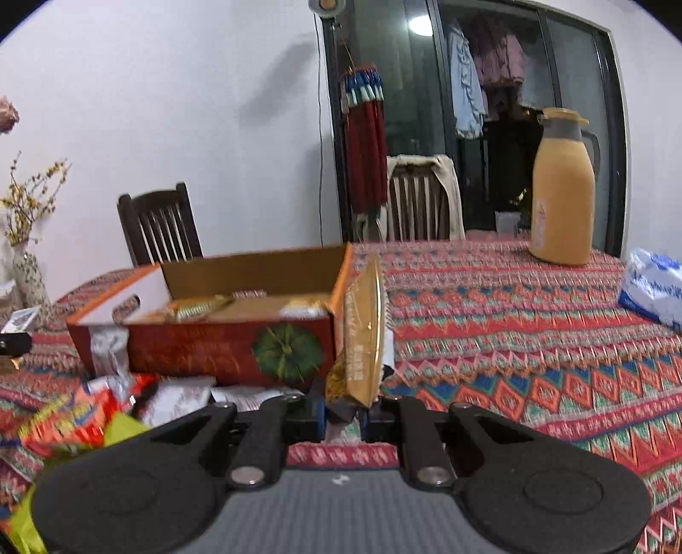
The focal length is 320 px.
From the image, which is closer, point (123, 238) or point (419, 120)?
point (123, 238)

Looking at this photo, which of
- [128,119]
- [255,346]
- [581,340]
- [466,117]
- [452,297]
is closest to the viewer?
[255,346]

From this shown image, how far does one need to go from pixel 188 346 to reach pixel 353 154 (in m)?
1.424

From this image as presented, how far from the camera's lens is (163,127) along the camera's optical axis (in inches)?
39.20

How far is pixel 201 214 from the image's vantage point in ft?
4.502

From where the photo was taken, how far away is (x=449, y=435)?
0.082 m

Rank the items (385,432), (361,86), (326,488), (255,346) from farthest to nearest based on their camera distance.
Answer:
(361,86)
(255,346)
(385,432)
(326,488)

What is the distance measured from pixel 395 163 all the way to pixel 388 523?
1676 mm

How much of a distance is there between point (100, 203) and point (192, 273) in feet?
2.105

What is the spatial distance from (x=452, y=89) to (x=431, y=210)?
1141 millimetres

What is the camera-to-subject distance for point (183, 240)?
3.876ft

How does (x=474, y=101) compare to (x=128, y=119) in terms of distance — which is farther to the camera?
(x=474, y=101)

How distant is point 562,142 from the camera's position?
1.397 ft

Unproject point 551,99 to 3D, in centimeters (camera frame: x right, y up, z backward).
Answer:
(184.8, 184.0, -187.9)

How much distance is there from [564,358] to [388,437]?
10.28 inches

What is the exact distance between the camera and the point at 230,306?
45.1 cm

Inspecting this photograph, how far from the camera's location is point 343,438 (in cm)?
21.1

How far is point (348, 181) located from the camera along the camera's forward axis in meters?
1.624

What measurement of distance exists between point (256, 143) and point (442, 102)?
4.009 feet

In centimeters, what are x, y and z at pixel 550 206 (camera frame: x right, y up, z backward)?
(39.4, 19.2, -48.3)

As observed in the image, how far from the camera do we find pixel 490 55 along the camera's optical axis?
75.14 inches

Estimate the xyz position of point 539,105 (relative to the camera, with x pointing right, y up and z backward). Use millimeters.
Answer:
(1782, 1831, -2006)

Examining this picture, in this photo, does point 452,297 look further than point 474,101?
No
